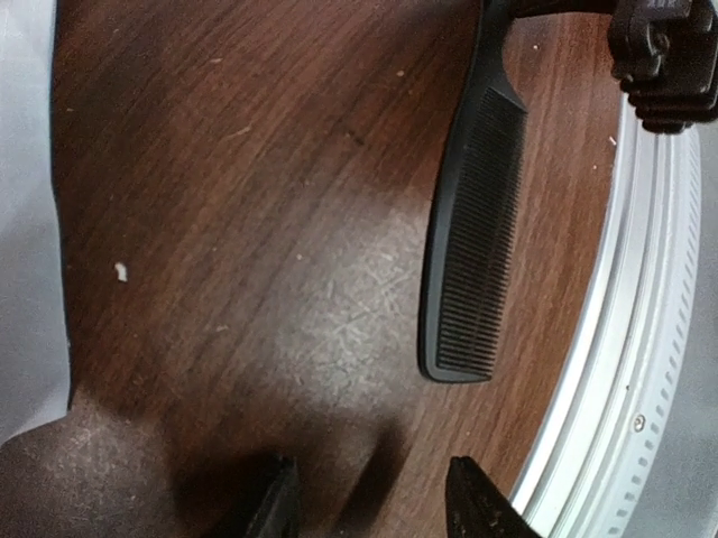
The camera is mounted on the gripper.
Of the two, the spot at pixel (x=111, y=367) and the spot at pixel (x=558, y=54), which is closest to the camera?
The spot at pixel (x=111, y=367)
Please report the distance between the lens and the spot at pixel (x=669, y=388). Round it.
Approximately 7 inches
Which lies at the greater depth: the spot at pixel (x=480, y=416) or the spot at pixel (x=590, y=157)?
The spot at pixel (x=590, y=157)
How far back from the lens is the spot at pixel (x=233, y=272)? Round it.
Approximately 4 inches
